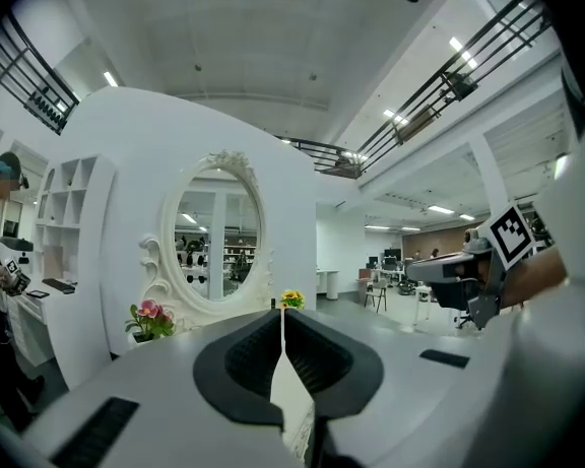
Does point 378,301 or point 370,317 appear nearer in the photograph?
point 370,317

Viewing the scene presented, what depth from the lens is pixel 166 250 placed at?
1.203 ft

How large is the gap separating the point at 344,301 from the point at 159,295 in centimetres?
433.9

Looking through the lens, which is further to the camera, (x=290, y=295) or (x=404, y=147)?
(x=404, y=147)

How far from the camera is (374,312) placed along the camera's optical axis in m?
3.229

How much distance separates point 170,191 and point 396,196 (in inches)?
169.84

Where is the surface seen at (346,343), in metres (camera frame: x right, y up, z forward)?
(0.026, -0.052, 0.062)

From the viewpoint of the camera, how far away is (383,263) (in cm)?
517.4

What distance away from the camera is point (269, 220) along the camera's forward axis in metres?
0.892

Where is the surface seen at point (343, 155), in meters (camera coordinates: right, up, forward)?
(1.257, 1.892, 3.422)

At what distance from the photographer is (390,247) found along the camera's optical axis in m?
5.308

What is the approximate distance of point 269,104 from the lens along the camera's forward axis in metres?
4.055

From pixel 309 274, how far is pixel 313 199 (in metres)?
0.634

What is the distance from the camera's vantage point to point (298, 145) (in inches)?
129.32

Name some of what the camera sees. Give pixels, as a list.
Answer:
- mirror (217, 245)

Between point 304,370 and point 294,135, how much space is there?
22.066 ft

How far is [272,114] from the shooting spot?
14.686 feet
